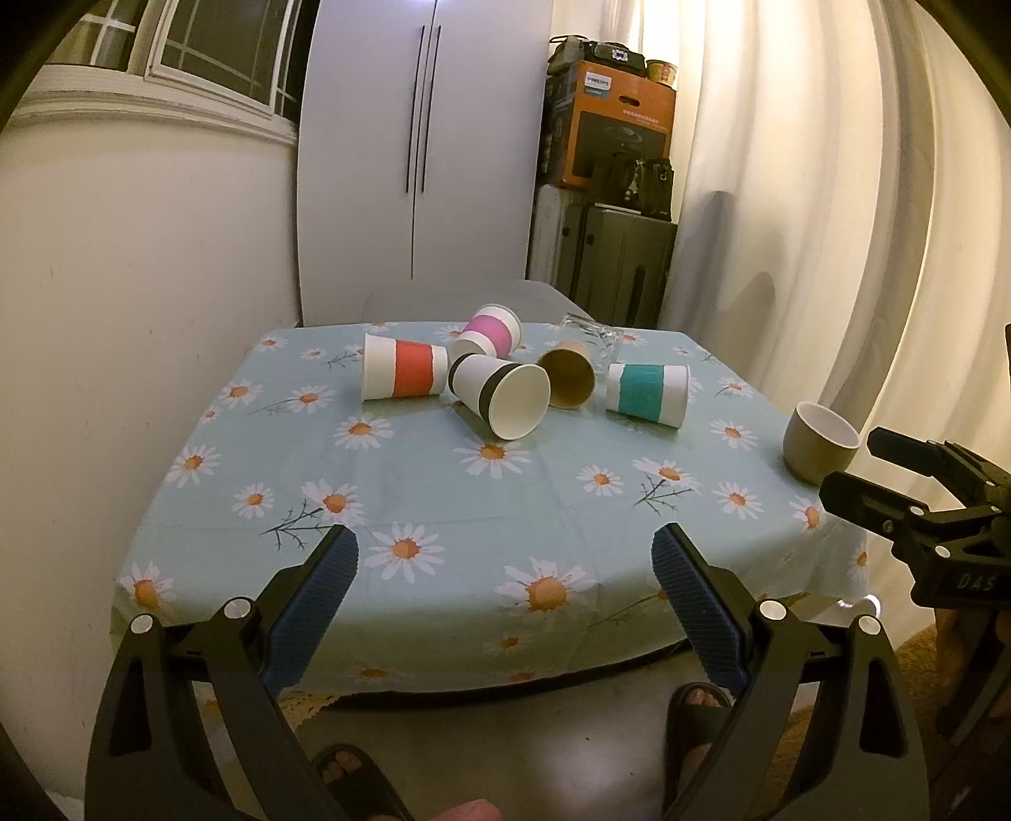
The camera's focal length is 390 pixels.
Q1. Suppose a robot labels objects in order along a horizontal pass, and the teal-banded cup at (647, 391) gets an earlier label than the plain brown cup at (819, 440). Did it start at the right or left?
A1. left

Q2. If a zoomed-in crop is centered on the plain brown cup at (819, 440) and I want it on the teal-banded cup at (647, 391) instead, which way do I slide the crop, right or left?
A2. left

